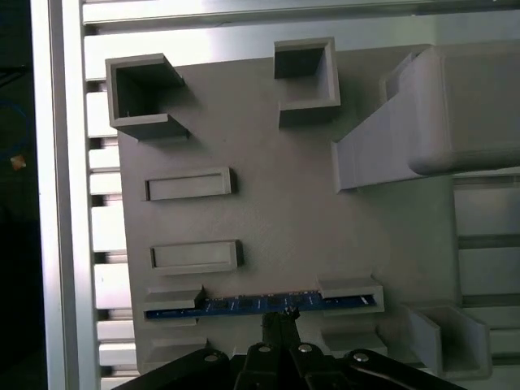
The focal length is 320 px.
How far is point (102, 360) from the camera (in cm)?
22.2
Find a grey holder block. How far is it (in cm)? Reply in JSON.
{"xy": [138, 79], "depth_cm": 19.2}
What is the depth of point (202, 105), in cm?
21.3
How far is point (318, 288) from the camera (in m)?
0.203
